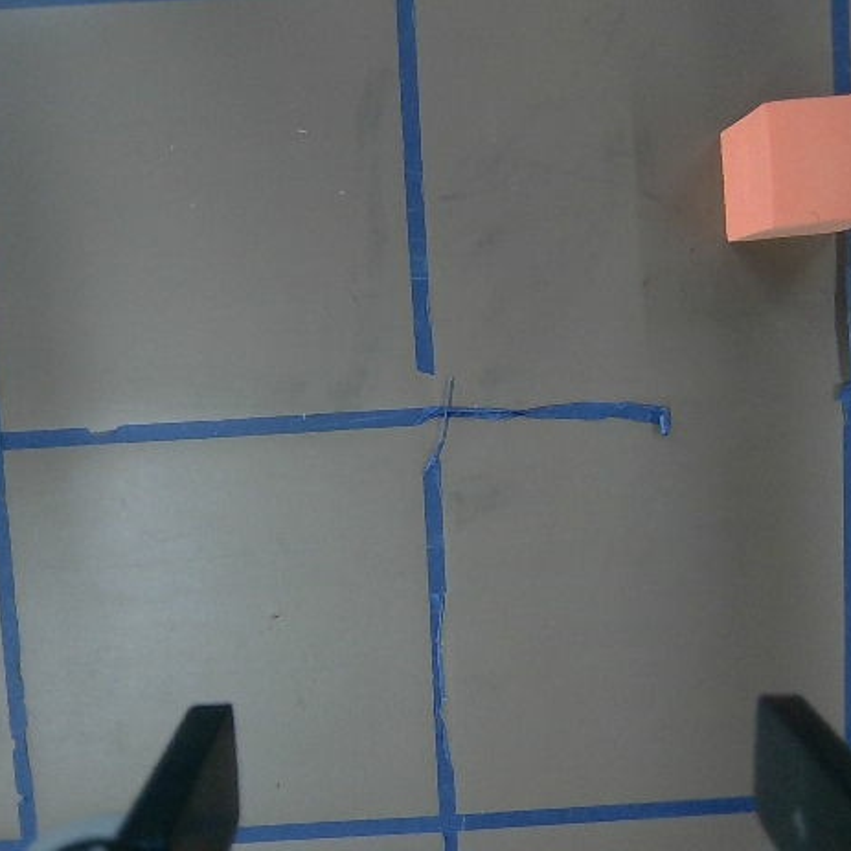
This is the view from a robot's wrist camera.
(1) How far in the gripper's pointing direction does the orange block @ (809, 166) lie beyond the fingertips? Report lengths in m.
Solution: Approximately 0.269m
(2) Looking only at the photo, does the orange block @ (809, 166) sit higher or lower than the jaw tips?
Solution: Higher
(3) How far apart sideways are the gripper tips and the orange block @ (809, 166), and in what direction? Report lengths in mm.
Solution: Right by 170mm
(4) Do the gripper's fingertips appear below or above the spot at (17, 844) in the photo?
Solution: Above
